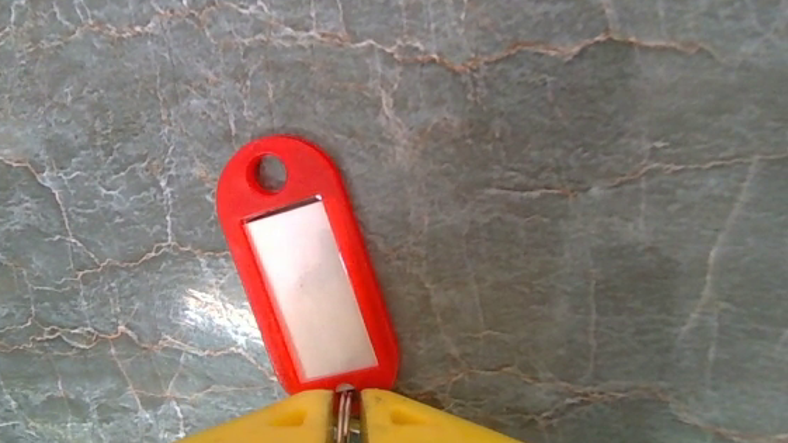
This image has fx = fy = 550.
- How far does the red-tagged key extend at its longest (centimetres)? Roughly is fine.
- 4 cm
- distance from camera to the red-tagged key (centimetres)? Roughly is fine.
- 9 cm
